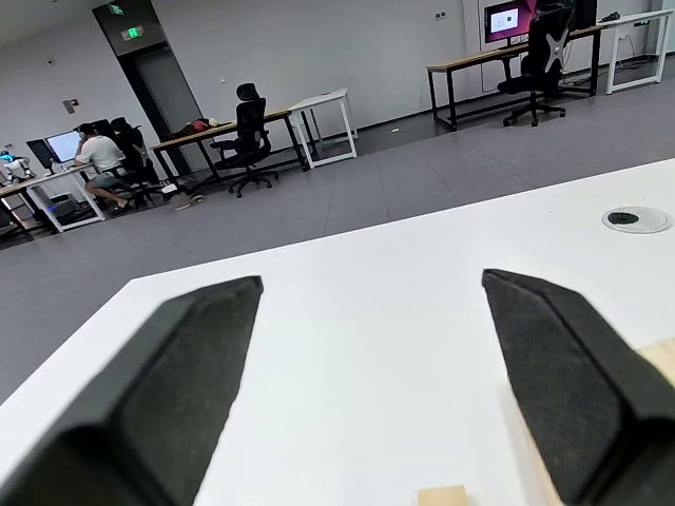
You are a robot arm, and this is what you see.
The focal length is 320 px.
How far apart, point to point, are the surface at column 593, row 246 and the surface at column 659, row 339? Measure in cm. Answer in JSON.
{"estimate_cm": 14.7}
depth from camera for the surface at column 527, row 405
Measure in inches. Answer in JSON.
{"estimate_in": 2.9}
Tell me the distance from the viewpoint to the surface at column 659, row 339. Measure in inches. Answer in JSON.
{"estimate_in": 9.3}
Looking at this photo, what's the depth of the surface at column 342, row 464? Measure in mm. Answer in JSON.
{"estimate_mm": 220}
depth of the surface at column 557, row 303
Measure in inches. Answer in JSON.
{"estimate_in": 2.6}
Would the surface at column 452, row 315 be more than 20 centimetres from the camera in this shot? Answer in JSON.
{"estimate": true}
